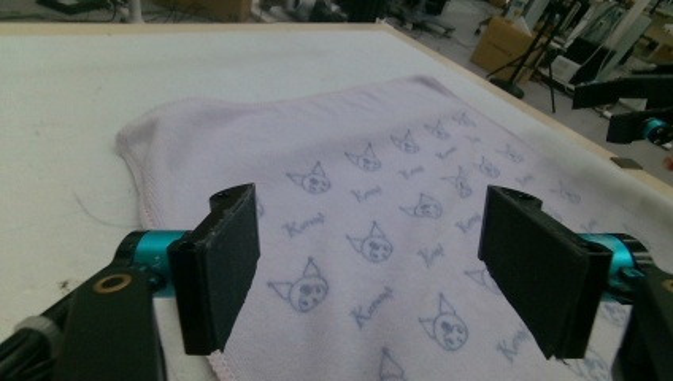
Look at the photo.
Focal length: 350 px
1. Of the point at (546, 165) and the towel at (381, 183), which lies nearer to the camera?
The towel at (381, 183)
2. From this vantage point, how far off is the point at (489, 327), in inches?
Roughly 7.2 inches
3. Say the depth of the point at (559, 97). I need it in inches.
Roughly 107.6 inches
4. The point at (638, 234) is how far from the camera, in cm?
Roughly 29.8 centimeters
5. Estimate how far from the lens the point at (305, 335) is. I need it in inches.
Roughly 6.1 inches
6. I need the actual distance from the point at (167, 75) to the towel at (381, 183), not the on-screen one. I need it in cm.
Roughly 19.8 centimeters
